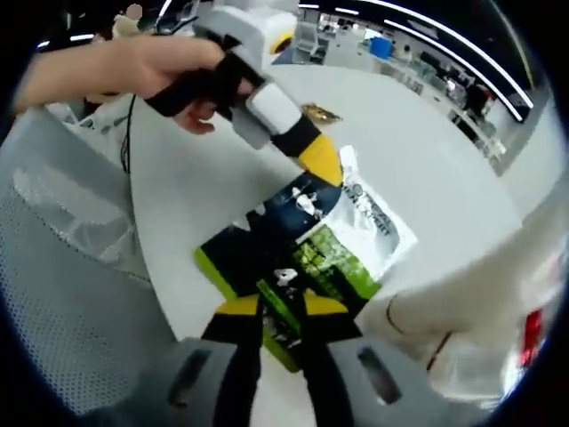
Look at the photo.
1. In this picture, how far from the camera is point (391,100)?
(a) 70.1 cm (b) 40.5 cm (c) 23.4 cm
b
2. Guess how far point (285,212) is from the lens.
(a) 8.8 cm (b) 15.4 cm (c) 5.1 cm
b
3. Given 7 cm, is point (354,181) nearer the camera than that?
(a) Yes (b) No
b
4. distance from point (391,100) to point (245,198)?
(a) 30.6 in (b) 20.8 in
b
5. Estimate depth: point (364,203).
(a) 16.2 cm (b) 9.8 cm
a
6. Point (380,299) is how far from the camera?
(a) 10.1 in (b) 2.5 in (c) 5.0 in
c
